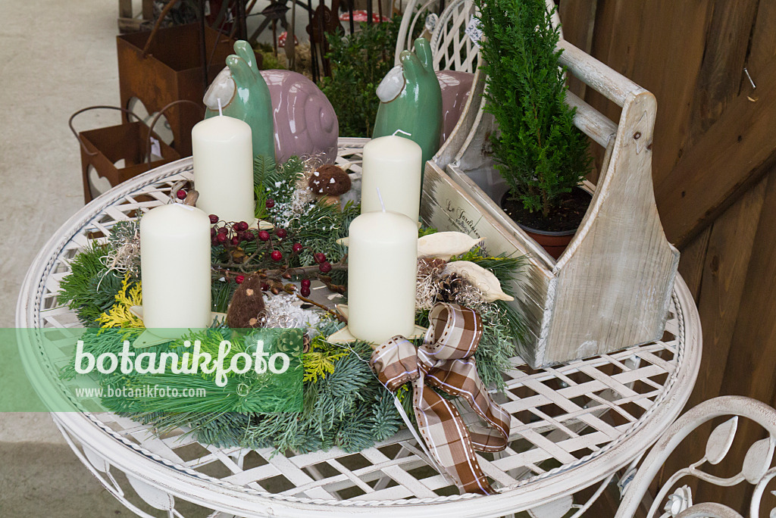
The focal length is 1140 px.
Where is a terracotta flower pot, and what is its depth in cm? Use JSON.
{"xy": [551, 235], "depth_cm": 136.2}
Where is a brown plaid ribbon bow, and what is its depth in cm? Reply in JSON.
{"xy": [452, 379], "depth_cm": 122.3}
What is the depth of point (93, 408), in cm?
124.3
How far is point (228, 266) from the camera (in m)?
1.377
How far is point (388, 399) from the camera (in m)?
1.223
